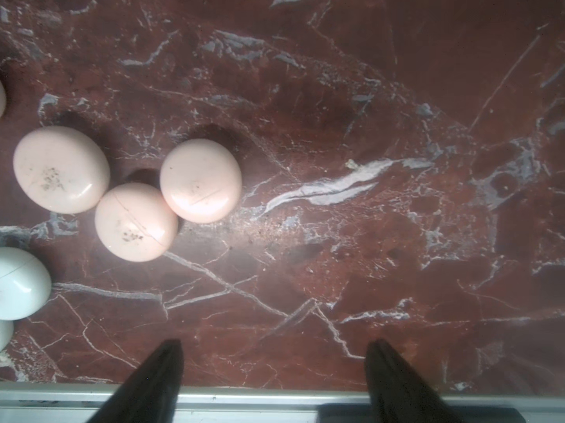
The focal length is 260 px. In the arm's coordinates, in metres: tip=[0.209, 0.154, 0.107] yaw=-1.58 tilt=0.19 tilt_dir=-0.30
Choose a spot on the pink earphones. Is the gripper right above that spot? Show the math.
Pink earphones: at (201, 179)
Where the gripper would land: (266, 235)
Error right in the image ≈ -0.039 m
Error up in the image ≈ 0.043 m
Image right, in the arm's axes = (cos(yaw), sin(yaw)) = (cos(-1.58), sin(-1.58)) = (-0.009, -1.000)
Image up, in the arm's axes = (-sin(yaw), cos(yaw)) = (1.000, -0.009)
Move = error right × image right + error up × image up = -0.039 × (-0.009, -1.000) + 0.043 × (1.000, -0.009) = (0.043, 0.039) m
Goal = tip + move = (0.209, 0.154) + (0.043, 0.039) = (0.252, 0.193) m
Distance to move = √(0.043² + 0.039²) = 0.058 m
Lined up (within 0.02 m)? 0.058 ≥ 0.02, so no
